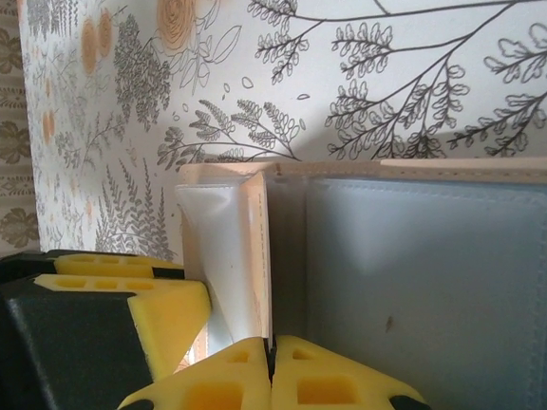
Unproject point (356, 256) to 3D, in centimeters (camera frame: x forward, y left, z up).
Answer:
(9.4, -2.1, -1.3)

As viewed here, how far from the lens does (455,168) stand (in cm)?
8.0

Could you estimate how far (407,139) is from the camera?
0.289 feet

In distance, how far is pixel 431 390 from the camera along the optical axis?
8.2 cm

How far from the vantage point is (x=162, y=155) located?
0.193 metres

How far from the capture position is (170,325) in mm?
129

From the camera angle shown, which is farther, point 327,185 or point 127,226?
point 127,226

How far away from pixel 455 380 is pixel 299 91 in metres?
0.086

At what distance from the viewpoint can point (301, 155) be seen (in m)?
0.115

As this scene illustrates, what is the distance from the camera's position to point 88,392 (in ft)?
0.382

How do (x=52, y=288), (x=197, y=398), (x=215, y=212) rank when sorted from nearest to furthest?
(x=197, y=398) < (x=52, y=288) < (x=215, y=212)

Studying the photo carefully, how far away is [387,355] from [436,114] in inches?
2.26

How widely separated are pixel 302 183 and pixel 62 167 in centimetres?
37.0

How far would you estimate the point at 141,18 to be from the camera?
0.199m

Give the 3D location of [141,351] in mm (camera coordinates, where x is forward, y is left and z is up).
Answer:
(120, 44, -49)

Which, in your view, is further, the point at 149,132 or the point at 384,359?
the point at 149,132

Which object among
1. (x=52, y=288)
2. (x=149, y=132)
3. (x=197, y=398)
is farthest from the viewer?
(x=149, y=132)

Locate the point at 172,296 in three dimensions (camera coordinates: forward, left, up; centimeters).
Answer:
(13.1, 3.6, -3.3)

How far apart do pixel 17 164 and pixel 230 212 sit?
0.618m

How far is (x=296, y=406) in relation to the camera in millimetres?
59

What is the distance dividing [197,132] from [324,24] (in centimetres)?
7.9

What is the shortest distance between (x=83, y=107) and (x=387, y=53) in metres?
0.288
